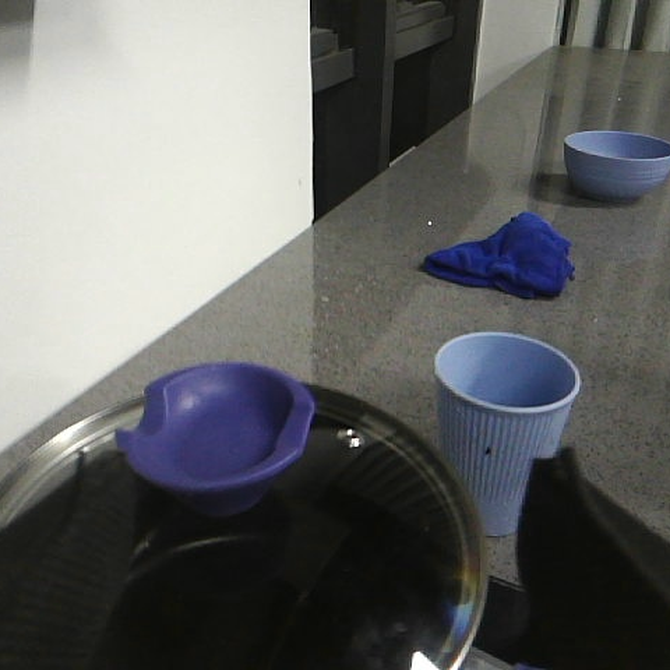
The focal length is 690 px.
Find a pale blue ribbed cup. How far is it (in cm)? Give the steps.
Location: (507, 387)
Opposite edges: (508, 332), (508, 533)
Apparent span = 533 - 332 = 201 px
True span ≈ 12.3 cm
Distance from the camera = focal length × true span / apparent span = 690 × 12.3 / 201 = 42.2 cm
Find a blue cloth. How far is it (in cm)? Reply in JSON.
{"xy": [522, 258], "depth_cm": 73.2}
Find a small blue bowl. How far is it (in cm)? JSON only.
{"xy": [613, 166], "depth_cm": 90.5}
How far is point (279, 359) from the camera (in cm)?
60.3
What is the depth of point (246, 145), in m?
0.702
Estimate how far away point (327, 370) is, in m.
0.591
